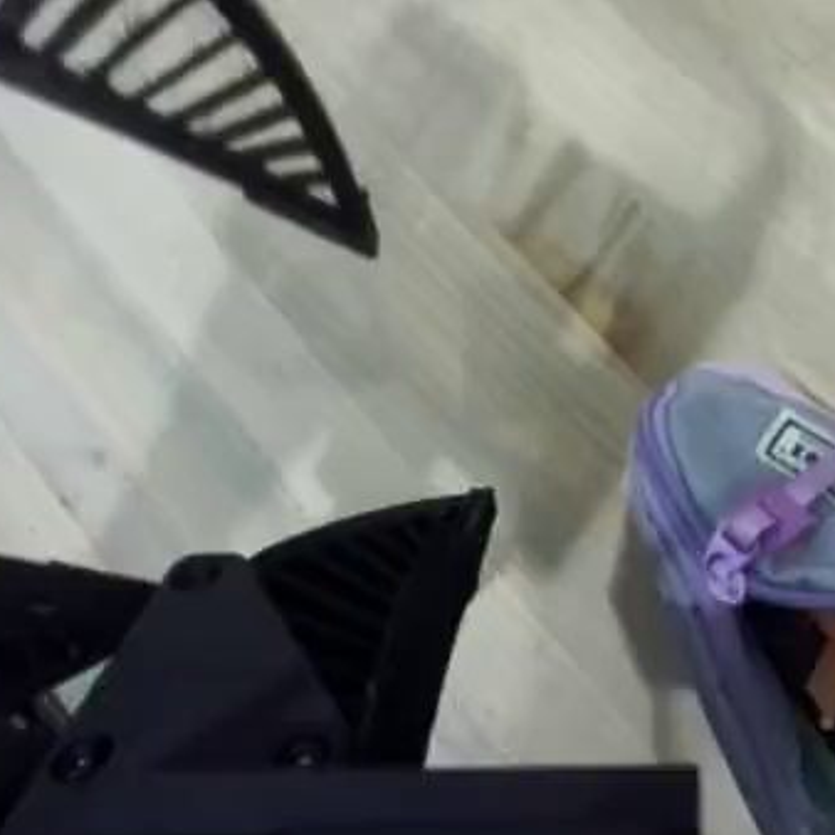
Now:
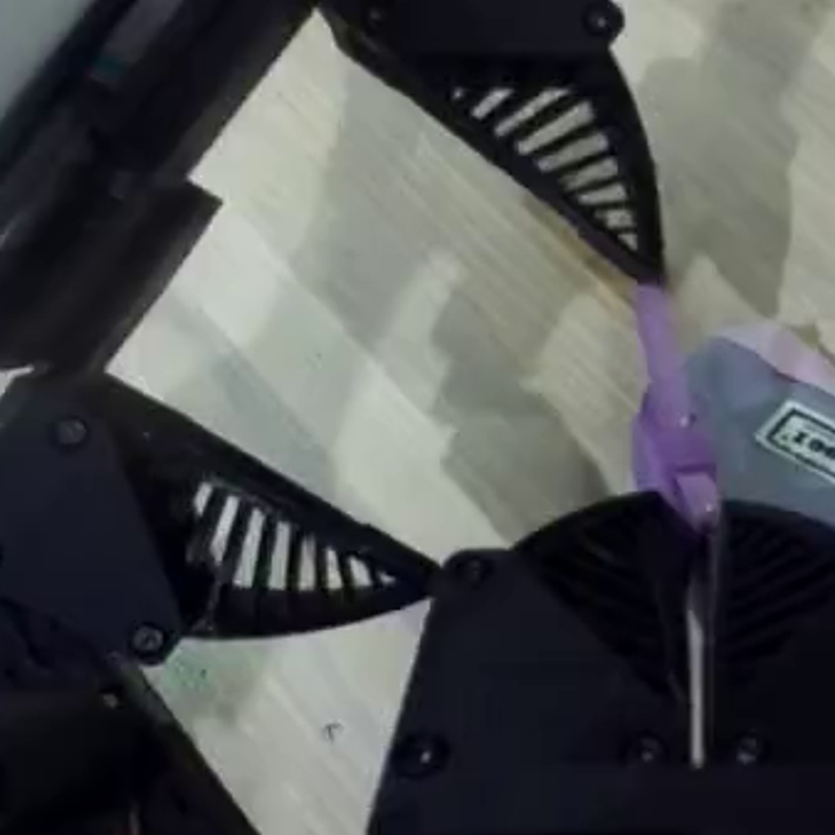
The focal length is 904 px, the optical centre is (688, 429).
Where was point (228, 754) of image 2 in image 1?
hidden
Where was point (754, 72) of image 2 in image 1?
[736, 123]
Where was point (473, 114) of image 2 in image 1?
moved
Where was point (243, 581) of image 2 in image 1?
hidden
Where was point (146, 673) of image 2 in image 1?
[63, 685]
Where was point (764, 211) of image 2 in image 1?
[739, 253]
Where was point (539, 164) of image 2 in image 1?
moved
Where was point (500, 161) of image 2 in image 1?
moved
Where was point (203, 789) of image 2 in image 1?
hidden
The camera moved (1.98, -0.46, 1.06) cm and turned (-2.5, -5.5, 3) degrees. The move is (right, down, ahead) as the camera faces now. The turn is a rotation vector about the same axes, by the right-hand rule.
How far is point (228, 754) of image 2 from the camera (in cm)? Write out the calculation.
Same point in image 1: hidden, so can't triangulate
Estimated depth ~ 40.4 cm
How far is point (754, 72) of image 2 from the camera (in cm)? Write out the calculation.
Same point in image 1: (736, 123)
Lens distortion: small
Corrected for the turn = (736, 123) rotated by (2.5, 5.5, -3) degrees = (808, 71)
Disparity in x = 808 - 754 = 54 px
Pixels from centre = 808 - 688 = 120 px
Depth = (focal length * move right - pixels from centre * move ahead) / disparity = (904 * 1.98 - 120 * 1.06) / 54 = (1789.92 - 127.2) / 54 = 1662.72 / 54 = 30.8 cm
